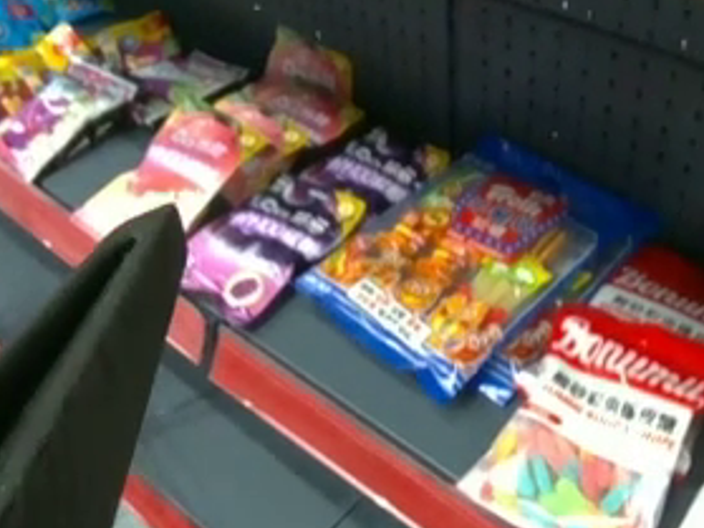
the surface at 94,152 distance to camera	85.9 cm
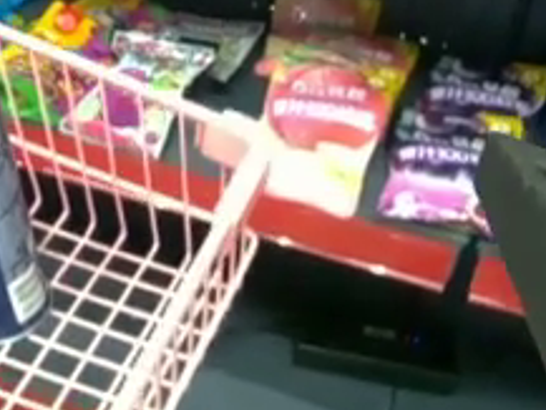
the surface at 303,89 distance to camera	79.5 cm
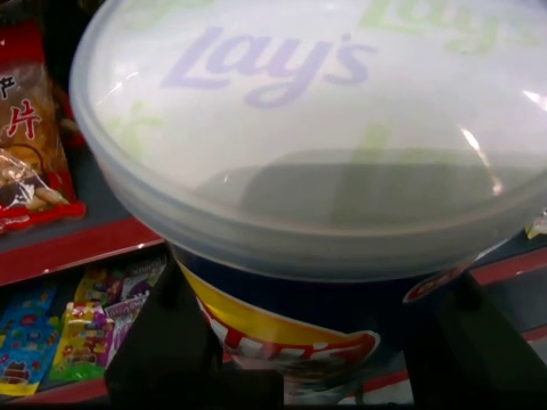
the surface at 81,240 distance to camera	42.4 cm
